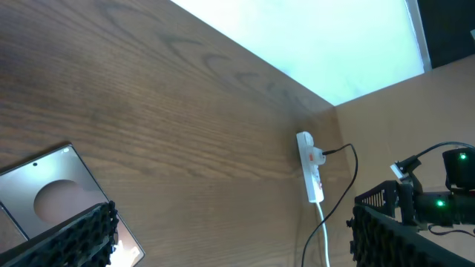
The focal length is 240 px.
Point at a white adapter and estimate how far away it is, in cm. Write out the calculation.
Position in the image: (312, 158)
Edges: (308, 133), (321, 201)
Size in pixels = √((321 - 308)² + (201 - 133)²) = 69 px
Actual size ≈ 20.4 cm
Depth = focal length × actual size / size in pixels = 240 × 20.4 / 69 = 71.0 cm
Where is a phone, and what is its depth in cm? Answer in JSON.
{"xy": [50, 188], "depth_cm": 25.0}
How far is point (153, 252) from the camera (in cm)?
31.8
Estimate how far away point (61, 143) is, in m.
0.275
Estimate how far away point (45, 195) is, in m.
0.246
